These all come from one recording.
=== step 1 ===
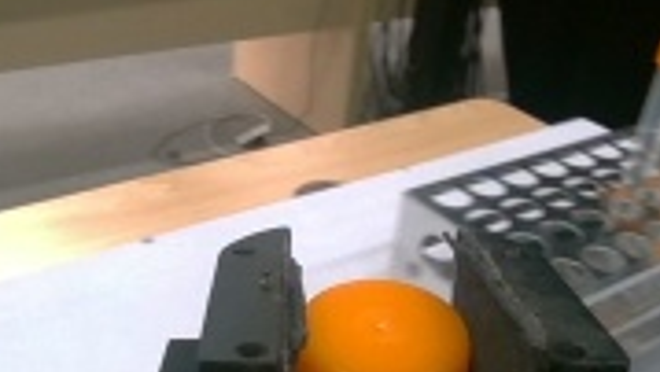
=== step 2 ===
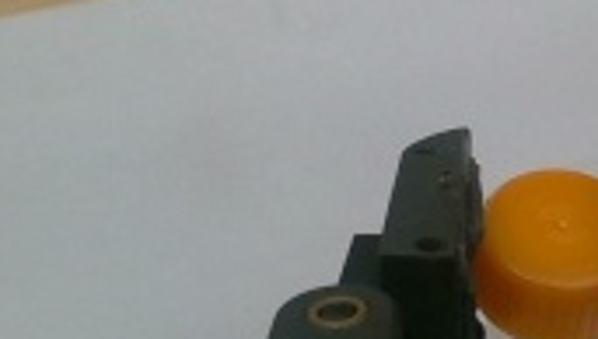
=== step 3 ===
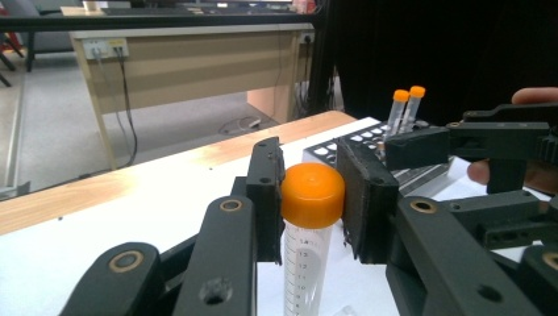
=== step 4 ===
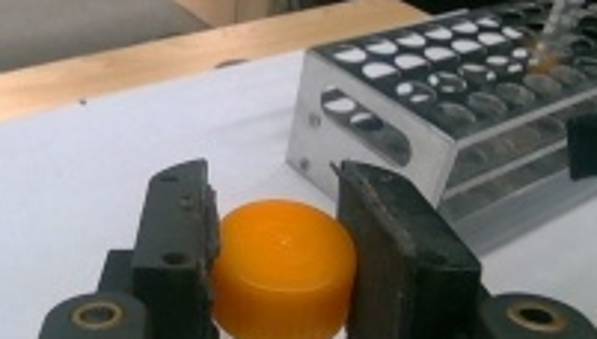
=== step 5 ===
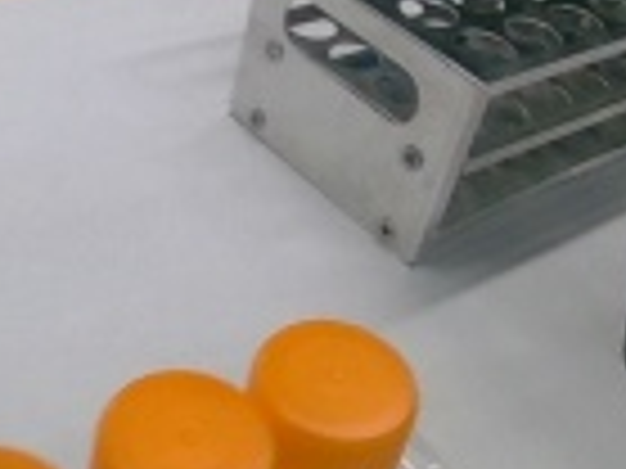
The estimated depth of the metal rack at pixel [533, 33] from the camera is 0.33 m.
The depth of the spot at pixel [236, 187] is 0.35 m.
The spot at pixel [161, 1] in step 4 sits 2.46 m from the camera.
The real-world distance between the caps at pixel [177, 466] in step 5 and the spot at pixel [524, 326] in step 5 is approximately 0.24 m.
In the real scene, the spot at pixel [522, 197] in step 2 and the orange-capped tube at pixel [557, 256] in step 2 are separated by 0.01 m, point to point.
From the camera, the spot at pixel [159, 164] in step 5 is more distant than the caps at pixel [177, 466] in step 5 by 0.24 m.
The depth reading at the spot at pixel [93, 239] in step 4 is 0.31 m.
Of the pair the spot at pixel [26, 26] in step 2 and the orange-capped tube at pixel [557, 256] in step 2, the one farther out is the spot at pixel [26, 26] in step 2.
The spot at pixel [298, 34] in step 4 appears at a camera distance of 0.61 m.
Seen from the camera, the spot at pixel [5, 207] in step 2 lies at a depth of 0.29 m.
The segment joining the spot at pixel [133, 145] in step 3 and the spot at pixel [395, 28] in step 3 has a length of 1.55 m.
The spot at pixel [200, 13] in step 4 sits 2.34 m from the camera.
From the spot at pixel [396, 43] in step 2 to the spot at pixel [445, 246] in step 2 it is 0.26 m.
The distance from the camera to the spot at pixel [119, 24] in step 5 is 0.42 m.
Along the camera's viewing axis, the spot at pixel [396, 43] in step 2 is 0.33 m out.
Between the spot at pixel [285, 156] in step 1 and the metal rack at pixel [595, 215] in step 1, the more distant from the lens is the spot at pixel [285, 156] in step 1.
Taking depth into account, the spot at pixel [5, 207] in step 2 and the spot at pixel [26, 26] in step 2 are 0.12 m apart.
